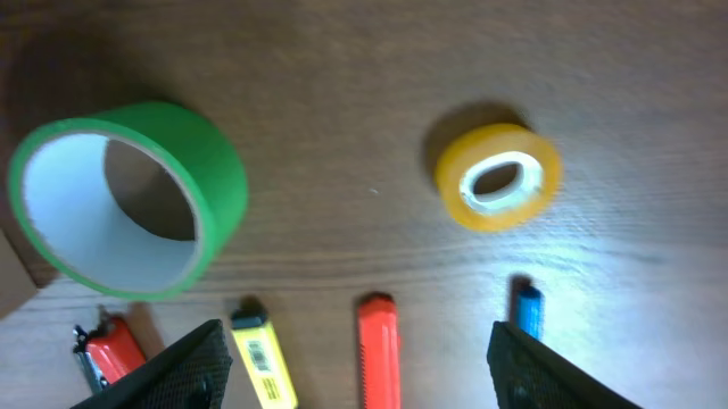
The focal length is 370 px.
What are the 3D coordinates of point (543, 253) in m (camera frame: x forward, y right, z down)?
(0.217, 0.108, 0.030)

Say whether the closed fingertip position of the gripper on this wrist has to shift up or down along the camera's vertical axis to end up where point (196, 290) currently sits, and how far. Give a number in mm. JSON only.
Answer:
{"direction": "down", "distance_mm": 22}

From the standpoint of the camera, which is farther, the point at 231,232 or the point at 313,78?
the point at 231,232

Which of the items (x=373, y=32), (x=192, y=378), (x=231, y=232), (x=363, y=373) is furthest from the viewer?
(x=363, y=373)

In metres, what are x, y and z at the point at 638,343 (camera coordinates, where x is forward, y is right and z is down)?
(0.239, 0.182, 0.092)

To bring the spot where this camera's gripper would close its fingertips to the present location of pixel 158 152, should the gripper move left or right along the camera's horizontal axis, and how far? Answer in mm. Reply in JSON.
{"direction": "left", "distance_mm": 84}

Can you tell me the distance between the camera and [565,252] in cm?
21.6

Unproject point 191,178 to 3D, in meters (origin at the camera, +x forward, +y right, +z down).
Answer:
(0.157, -0.072, -0.010)

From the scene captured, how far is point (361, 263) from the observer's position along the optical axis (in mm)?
225

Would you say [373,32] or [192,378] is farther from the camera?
[373,32]

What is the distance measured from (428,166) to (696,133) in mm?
136

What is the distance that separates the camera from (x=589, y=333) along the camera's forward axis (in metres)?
0.238

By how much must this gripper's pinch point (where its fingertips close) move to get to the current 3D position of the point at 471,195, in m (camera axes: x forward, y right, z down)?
(0.093, 0.057, -0.038)

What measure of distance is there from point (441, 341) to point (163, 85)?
22.6cm

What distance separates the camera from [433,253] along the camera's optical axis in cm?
22.0

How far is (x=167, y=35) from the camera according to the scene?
0.179m

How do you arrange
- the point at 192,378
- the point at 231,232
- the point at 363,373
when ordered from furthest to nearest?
the point at 363,373 → the point at 231,232 → the point at 192,378

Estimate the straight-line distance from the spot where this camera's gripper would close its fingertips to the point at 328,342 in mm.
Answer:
168

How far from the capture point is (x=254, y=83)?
0.187m

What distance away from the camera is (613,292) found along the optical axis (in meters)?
0.225

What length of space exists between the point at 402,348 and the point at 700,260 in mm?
186

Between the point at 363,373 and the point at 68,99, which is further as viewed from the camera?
the point at 363,373

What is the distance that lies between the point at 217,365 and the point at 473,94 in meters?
0.161

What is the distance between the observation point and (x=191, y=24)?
0.581 feet

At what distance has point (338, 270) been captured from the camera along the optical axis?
0.746 ft

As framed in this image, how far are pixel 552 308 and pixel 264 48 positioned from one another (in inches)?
8.90
